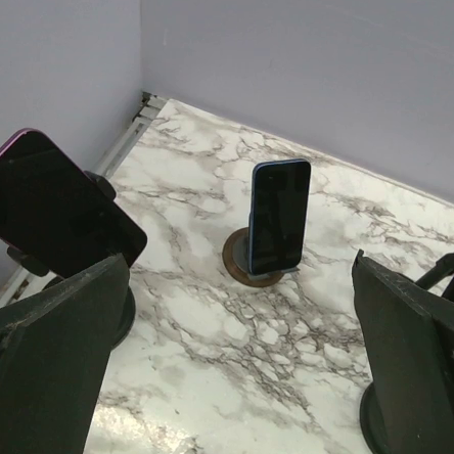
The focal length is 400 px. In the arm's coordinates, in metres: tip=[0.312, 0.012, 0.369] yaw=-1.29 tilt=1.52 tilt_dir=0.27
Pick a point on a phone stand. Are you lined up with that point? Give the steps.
Phone stand: pixel (27, 262)
Spot straight below the gripper: (175, 428)
Error right in the picture ≈ -0.126 m
Error up in the picture ≈ 0.068 m
Picture right, in the arm's axes = (cos(yaw), sin(yaw)) = (cos(-1.29), sin(-1.29)) = (0.277, -0.961)
Picture up, in the arm's axes = (-sin(yaw), cos(yaw)) = (0.961, 0.277)
Move = error right × picture right + error up × picture up = -0.126 × (0.277, -0.961) + 0.068 × (0.961, 0.277) = (0.030, 0.140) m
Target = tip + move = (0.312, 0.012) + (0.030, 0.140) = (0.342, 0.152) m
Length of the move = √(0.030² + 0.140²) = 0.143 m
Lined up (within 0.02 m)? 0.143 ≥ 0.02, so no
